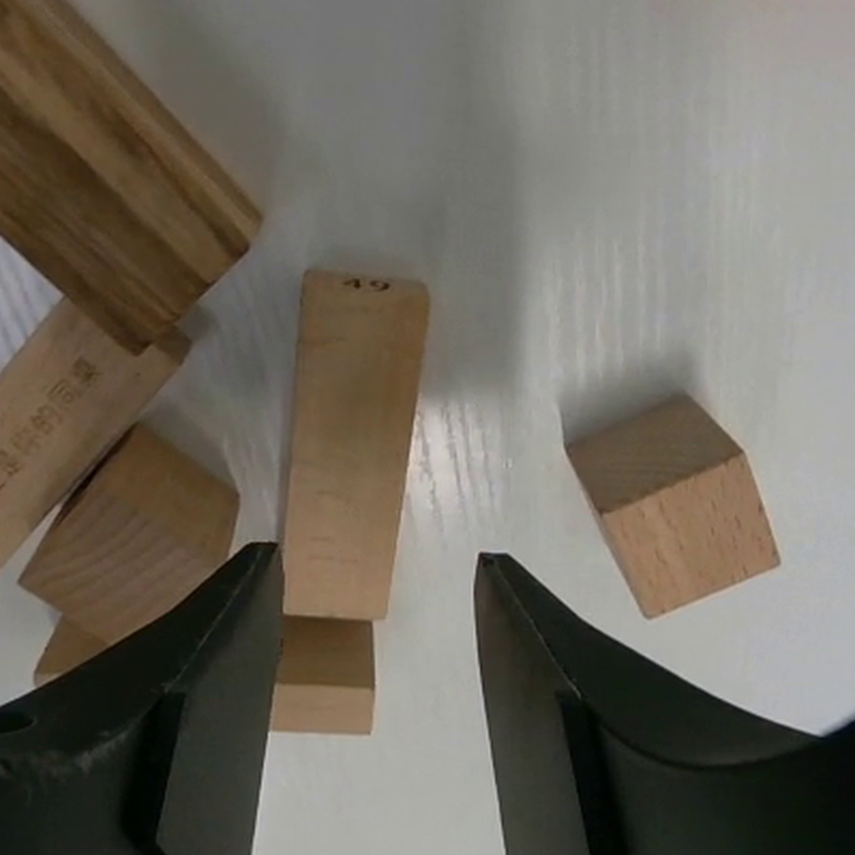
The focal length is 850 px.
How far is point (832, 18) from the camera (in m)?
0.151
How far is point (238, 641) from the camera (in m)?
0.105
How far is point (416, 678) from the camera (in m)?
0.214
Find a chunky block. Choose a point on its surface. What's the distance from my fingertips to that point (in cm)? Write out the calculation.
Where the fingertips would meet: at (370, 574), depth ≈ 14.9 cm
Chunky block: at (144, 532), depth ≈ 16.0 cm
Ahead = object depth - fingertip depth = 16.0 - 14.9 = 1.1 cm
Right of the fingertips ≈ -4.3 cm
Down from the fingertips ≈ -0.6 cm
Distance = sqrt(ahead^2 + right^2 + down^2) = sqrt(1.1^2 + (-4.3)^2 + (-0.6)^2) = 4.5 cm
